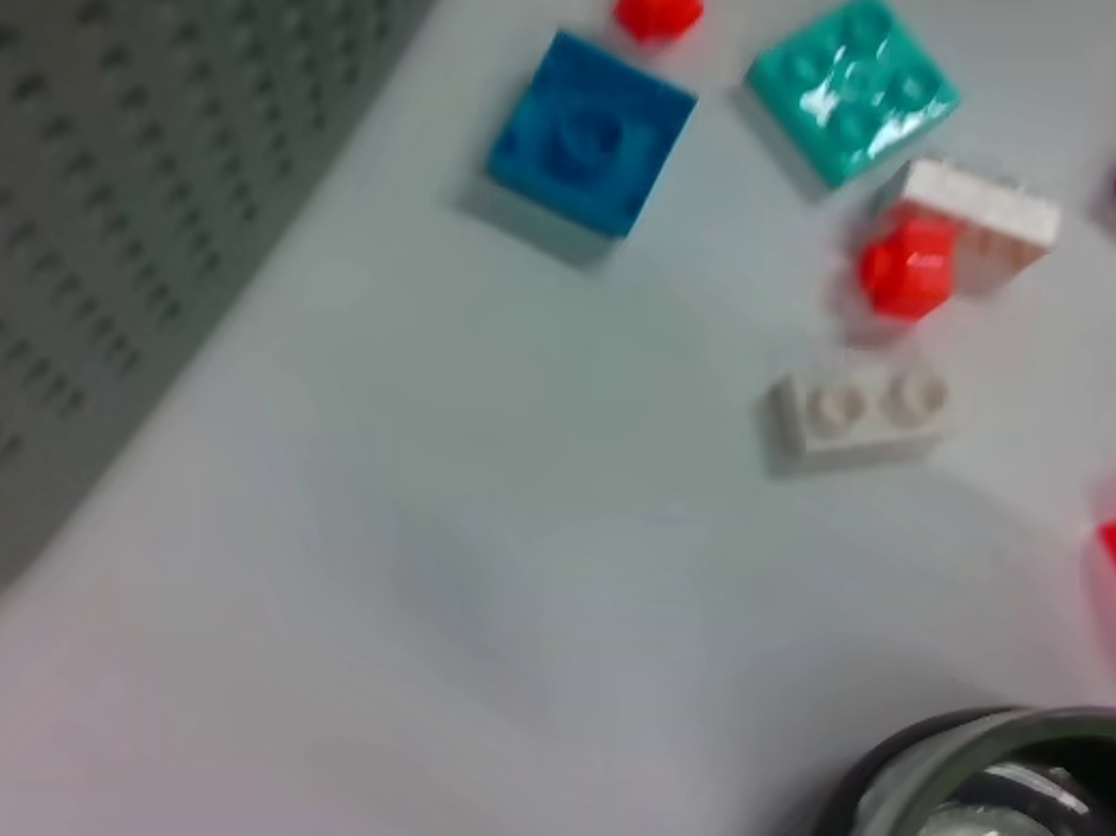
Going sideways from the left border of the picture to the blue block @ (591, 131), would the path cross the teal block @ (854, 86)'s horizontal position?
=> No
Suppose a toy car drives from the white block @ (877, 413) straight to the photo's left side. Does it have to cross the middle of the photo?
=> Yes
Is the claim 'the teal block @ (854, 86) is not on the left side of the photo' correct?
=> Yes
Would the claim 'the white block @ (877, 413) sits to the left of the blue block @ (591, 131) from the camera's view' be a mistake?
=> Yes
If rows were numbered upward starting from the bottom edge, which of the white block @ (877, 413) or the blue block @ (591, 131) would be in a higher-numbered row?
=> The blue block
